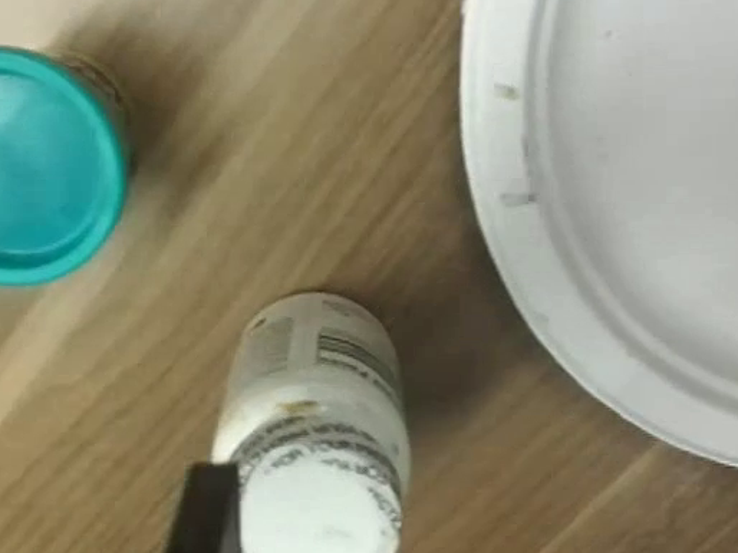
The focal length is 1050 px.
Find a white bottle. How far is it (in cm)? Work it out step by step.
Pixel: (312, 435)
Edges: (219, 460), (405, 433)
Span in the image = √((405 − 219)² + (460 − 433)²) = 188 px
Real span ≈ 4.2 cm
Depth = focal length × real span / span in the image = 1050 × 4.2 / 188 = 23.5 cm
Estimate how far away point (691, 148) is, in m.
0.271
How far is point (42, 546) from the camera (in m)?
0.325
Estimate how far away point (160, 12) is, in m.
0.261
